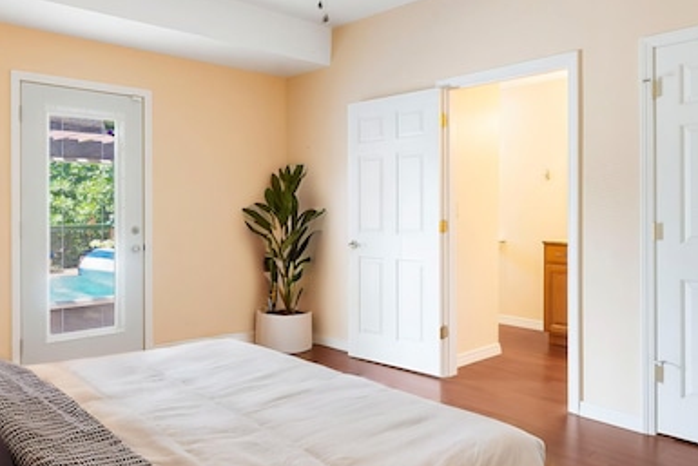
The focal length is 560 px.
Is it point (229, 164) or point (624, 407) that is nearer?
point (624, 407)

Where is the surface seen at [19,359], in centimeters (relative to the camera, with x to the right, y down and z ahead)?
(-228, 88, 363)

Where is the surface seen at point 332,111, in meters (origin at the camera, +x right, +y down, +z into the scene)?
(-0.17, -1.09, 5.01)

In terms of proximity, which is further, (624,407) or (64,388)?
(624,407)

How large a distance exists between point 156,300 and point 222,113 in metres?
1.70

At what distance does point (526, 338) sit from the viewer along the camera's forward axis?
5868 millimetres

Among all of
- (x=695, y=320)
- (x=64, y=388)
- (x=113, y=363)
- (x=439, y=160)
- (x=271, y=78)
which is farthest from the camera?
(x=271, y=78)

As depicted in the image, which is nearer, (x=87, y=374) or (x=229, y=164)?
(x=87, y=374)

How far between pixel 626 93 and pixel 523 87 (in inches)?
121

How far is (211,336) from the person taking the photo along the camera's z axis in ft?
15.7

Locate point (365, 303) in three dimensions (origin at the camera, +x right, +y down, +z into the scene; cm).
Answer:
(10, 58, 480)

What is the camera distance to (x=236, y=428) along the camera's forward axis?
1.80 metres

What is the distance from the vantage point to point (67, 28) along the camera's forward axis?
3588mm

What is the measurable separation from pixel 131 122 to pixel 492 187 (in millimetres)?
3012

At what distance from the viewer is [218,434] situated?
1.75 metres

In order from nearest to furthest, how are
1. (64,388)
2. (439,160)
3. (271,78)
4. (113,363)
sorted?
(64,388), (113,363), (439,160), (271,78)

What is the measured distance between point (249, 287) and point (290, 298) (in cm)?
39

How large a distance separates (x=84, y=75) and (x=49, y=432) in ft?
10.3

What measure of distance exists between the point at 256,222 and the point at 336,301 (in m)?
1.01

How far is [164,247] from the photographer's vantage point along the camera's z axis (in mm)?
4433

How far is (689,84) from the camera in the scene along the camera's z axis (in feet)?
10.8

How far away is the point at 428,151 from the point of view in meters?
4.34

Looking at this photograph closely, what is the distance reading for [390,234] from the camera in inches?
182
